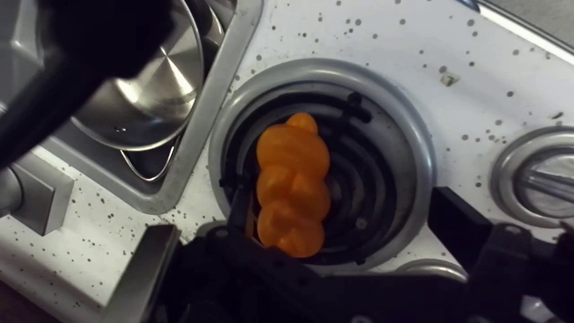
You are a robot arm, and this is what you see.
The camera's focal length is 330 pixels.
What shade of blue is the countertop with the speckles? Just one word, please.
White
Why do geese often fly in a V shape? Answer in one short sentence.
Flying in a V helps geese save energy by riding the rising air from the bird in front.
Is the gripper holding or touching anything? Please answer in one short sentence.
Its dark fingers are right by a lumpy orange object, but I can't tell for certain whether they're gripping it.
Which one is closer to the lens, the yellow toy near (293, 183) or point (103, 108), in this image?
the yellow toy near (293, 183)
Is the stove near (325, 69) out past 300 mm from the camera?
no
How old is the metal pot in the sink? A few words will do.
Can't tell from the photo.
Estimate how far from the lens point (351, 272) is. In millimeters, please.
207 mm
